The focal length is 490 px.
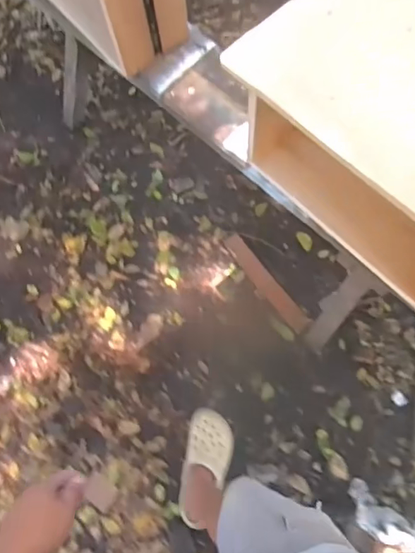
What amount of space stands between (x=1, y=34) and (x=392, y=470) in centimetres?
180.3

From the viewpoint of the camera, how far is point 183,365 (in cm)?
135.6

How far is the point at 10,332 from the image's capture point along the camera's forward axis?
1384mm

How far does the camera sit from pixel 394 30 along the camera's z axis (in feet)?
2.447

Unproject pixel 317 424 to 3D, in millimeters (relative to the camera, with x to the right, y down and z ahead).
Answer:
(285, 378, 1291)

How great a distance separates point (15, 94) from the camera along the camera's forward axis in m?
1.609

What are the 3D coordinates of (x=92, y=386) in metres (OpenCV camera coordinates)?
(-0.305, 0.291, 1.334)

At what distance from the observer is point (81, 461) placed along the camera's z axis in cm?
126.7

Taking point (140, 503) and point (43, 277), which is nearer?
point (140, 503)

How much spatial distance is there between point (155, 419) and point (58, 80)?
1.122 metres

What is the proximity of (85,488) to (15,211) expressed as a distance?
811 millimetres

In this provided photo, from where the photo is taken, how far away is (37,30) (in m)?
1.641

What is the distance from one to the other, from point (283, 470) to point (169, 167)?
926mm

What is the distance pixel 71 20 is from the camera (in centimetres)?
117.2

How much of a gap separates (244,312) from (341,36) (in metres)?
0.789

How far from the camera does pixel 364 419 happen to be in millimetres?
1290

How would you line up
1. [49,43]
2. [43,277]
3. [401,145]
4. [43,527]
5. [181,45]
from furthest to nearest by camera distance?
[49,43] > [43,277] > [181,45] > [401,145] > [43,527]

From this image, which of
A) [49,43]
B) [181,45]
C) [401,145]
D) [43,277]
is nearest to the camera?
[401,145]

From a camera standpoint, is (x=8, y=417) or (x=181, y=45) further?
(x=8, y=417)

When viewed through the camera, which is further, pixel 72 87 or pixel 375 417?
pixel 72 87

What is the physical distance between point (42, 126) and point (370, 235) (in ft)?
3.573

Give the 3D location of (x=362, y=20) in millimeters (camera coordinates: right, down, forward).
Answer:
(246, -408, 757)

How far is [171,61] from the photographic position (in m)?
1.162
